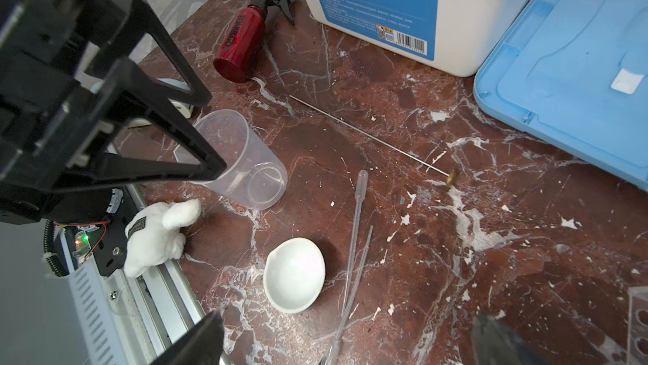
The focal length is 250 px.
Prompt: In a left-right flipped copy of this image, is the gripper to the right or left of the blue lid?
Response: Right

Prompt: Would shifting the gripper slightly rightward, as seen by the camera, bring it nearer to the blue lid?
Response: Yes

